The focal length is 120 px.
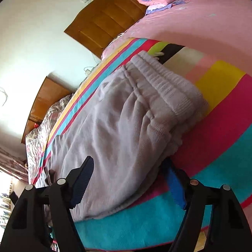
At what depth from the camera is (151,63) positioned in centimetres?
15.9

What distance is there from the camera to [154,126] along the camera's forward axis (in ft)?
0.342

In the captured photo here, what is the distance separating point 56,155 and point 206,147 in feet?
1.312

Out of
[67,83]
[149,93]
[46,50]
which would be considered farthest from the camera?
[67,83]

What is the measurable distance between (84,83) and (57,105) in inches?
47.74

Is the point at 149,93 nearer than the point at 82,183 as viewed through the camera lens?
No

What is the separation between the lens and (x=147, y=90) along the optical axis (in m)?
0.135

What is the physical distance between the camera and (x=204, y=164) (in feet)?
0.294

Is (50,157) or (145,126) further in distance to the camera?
(50,157)

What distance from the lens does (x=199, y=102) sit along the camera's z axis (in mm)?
94

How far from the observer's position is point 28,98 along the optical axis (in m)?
1.351

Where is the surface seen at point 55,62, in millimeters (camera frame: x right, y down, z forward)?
(-938, -840, 1210)

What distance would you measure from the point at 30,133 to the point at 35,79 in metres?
0.897

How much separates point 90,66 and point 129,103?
156.7 centimetres

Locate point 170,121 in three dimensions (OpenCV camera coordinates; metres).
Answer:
(0.039, -0.004, 0.101)

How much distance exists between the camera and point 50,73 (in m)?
1.278

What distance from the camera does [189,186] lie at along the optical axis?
68 mm
